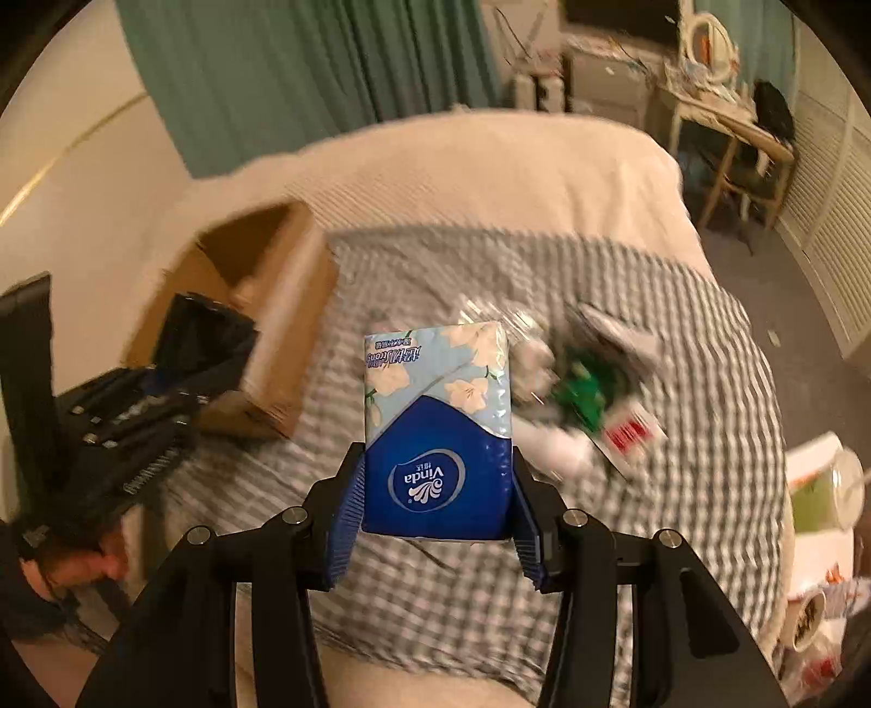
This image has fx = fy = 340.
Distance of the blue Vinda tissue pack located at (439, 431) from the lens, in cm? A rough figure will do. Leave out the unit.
10
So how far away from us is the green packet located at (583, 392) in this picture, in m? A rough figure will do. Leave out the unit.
0.32
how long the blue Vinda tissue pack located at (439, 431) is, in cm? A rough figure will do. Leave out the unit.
7
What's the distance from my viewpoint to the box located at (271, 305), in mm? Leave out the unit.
311
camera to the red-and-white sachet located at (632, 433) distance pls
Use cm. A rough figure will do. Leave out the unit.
28
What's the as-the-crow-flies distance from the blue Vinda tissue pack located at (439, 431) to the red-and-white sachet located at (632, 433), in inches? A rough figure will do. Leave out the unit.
10
